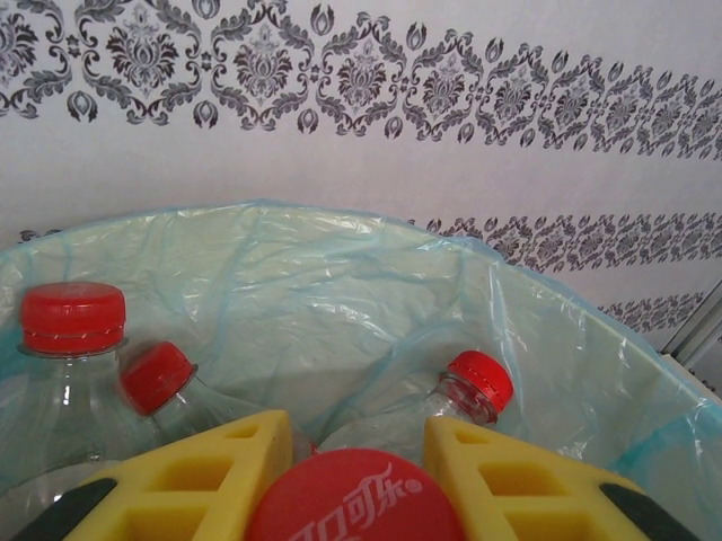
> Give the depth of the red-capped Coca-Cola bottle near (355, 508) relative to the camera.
6.1 cm
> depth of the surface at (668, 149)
41.4 cm
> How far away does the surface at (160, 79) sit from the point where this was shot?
22.7 cm
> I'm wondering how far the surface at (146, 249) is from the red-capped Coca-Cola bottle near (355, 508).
15.3 cm
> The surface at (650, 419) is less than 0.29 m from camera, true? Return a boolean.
True
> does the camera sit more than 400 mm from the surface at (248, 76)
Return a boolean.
False
